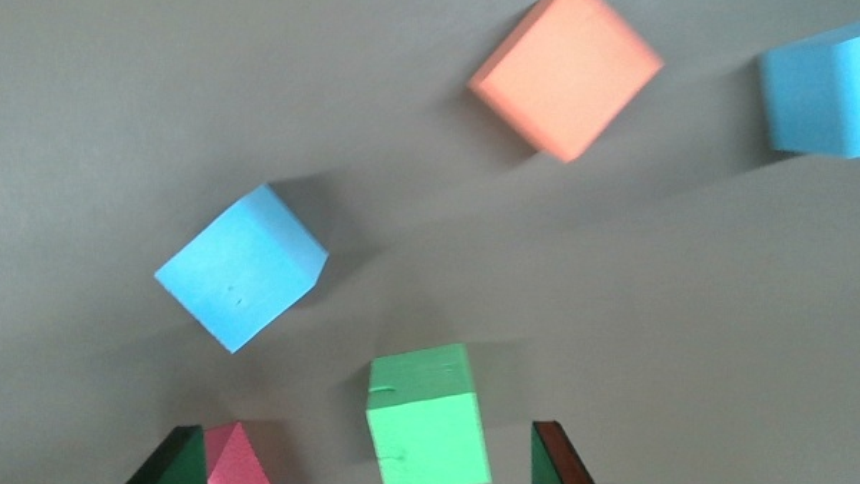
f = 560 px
Check the distance from my fingertips to the green cube at pixel [427, 423]. In cm, please. 15.0cm
Where do I need to move, side to side and up and down, to be pointing at the orange block at pixel [564, 69]? In cm, please. right by 8.7cm, then up by 12.4cm
